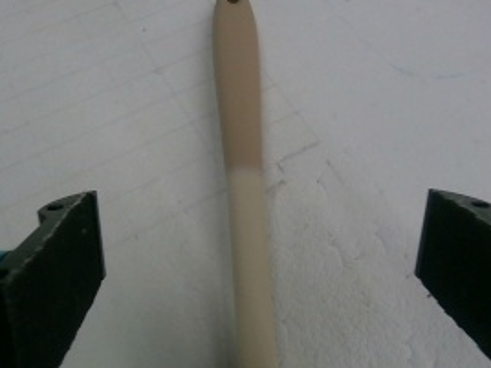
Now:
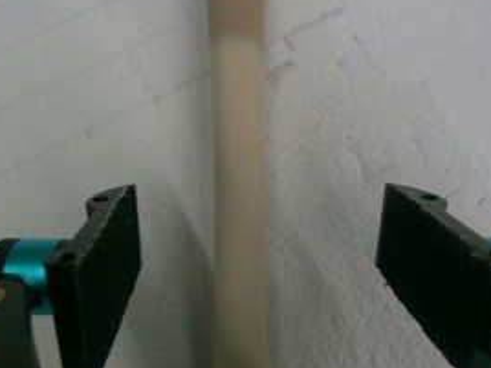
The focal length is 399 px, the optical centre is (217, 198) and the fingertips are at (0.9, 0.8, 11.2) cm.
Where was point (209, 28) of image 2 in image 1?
[223, 159]
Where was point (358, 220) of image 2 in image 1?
[342, 296]
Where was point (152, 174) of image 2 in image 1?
[185, 266]
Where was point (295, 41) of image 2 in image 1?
[285, 166]
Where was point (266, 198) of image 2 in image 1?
[270, 281]
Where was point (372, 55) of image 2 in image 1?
[342, 175]
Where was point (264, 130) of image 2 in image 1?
[267, 231]
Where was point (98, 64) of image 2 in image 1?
[142, 186]
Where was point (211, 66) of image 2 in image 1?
[226, 183]
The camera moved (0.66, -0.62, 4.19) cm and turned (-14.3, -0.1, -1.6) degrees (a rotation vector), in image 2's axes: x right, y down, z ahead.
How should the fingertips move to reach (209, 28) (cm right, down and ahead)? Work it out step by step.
Match in image 1: (223, 159)
Lens distortion: small
Without the rotation = (223, 159) rotated by (14.3, 0.1, 1.6) degrees = (227, 54)
Shift in y = 54 - 28 = 26 px
Pixels from centre = 54 - 198 = -144 px
Depth = (focal length * move down - pixels from centre * move ahead) / shift = (399 * (-0.62) - (-144) * 4.19) / 26 = (-247.38 - (-603.36)) / 26 = 355.98 / 26 = 13.7 cm
Right of the camera = (x - centre x) * depth / focal length = (209 - 217) * 13.7 / 399 = -0.3 cm
Down from the camera = (y - centre y) * depth / focal length = (28 - 198) * 13.7 / 399 = -5.8 cm
From the fingertips = (right, down, depth) - fingertips = (-0.3, -5.8, 13.7) - (0.9, 0.8, 11.2) = (-1.2, -6.6, 2.5) cm
Between the fingers? no
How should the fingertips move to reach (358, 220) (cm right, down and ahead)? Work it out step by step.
Match in image 1: (342, 296)
Lens distortion: small
Without the rotation = (342, 296) rotated by (14.3, 0.1, 1.6) degrees = (338, 198)
Shift in y = 198 - 220 = -22 px
Pixels from centre = 198 - 198 = 0 px
Depth = (focal length * move down - pixels from centre * move ahead) / shift = (399 * (-0.62) - 0 * 4.19) / (-22) = (-247.38 - 0) / (-22) = -247.38 / (-22) = 11.2 cm
Right of the camera = (x - centre x) * depth / focal length = (358 - 217) * 11.2 / 399 = 4.0 cm
Down from the camera = (y - centre y) * depth / focal length = (220 - 198) * 11.2 / 399 = 0.6 cm
From the fingertips = (right, down, depth) - fingertips = (4.0, 0.6, 11.2) - (0.9, 0.8, 11.2) = (3.1, -0.2, 0.0) cm
Between the fingers? maybe
